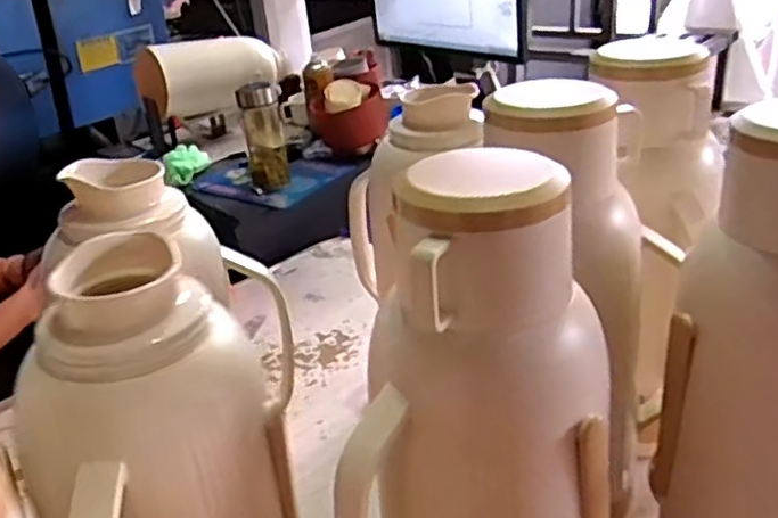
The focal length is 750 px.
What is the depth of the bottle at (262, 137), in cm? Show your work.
Endpoints: (256, 81), (270, 192)
True size ≈ 20.6 cm
Apparent size = √((270 − 256)² + (192 − 81)²) = 112 px
Distance from the camera = focal length × true size ÷ apparent size = 750 × 20.6 ÷ 112 = 137.9 cm
